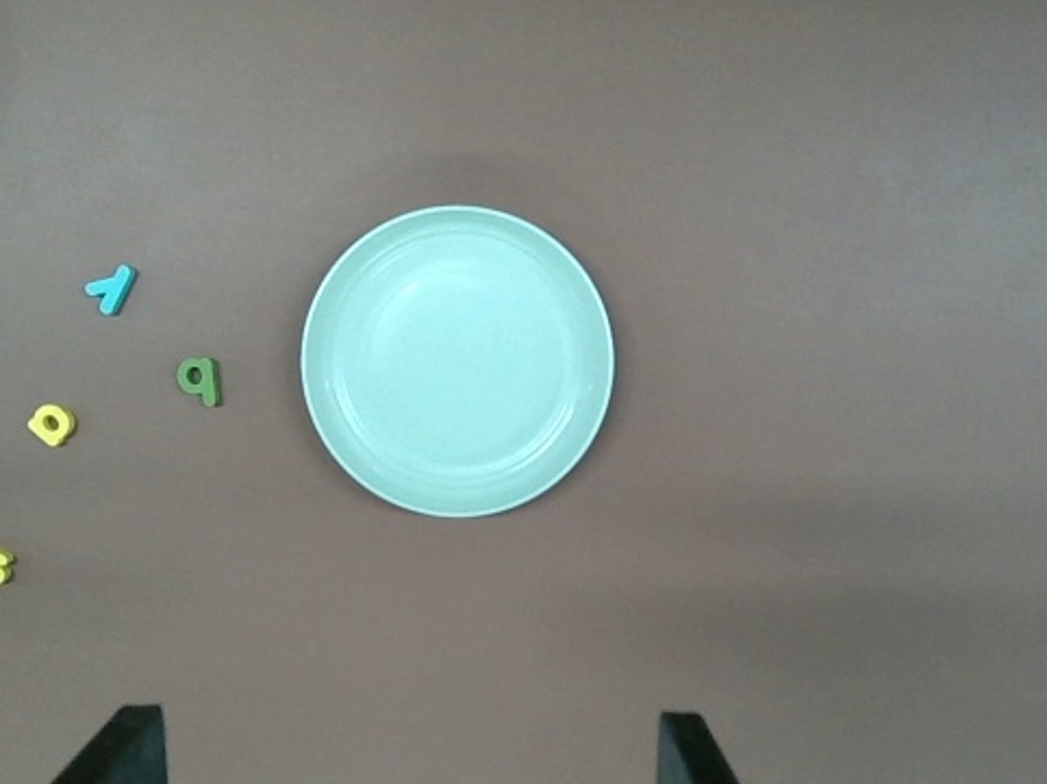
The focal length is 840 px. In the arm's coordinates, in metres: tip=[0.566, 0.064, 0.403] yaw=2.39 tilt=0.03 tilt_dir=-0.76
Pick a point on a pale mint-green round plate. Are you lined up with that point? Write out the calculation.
Pale mint-green round plate: at (457, 350)
Spot straight below the gripper: (470, 444)
Gap right in the image ≈ -0.008 m
Gap up in the image ≈ 0.063 m
Image right, in the arm's axes = (cos(yaw), sin(yaw)) = (cos(2.39), sin(2.39)) = (-0.731, 0.683)
Image up, in the arm's axes = (-sin(yaw), cos(yaw)) = (-0.683, -0.731)
Move = gap right × image right + gap up × image up = -0.008 × (-0.731, 0.683) + 0.063 × (-0.683, -0.731) = (-0.037, -0.052) m
Goal = tip + move = (0.566, 0.064) + (-0.037, -0.052) = (0.529, 0.012) m
Distance to move = √((-0.037)² + (-0.052)²) = 0.064 m
Lined up (within 0.02 m)? 0.064 ≥ 0.02, so no
